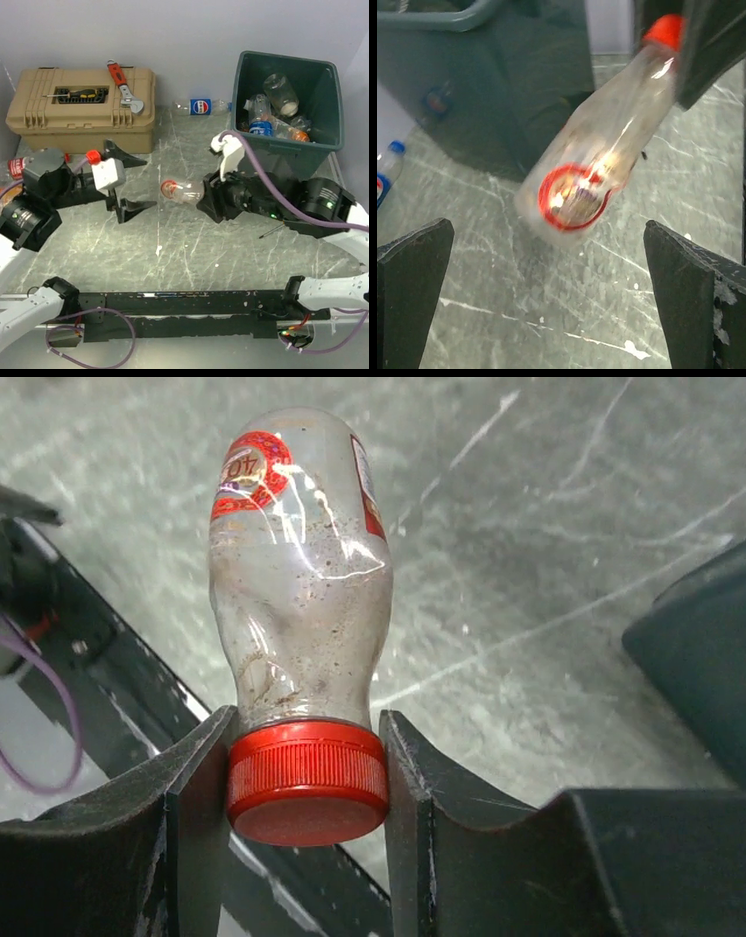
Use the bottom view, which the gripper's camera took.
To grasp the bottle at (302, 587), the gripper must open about 5.0 centimetres.
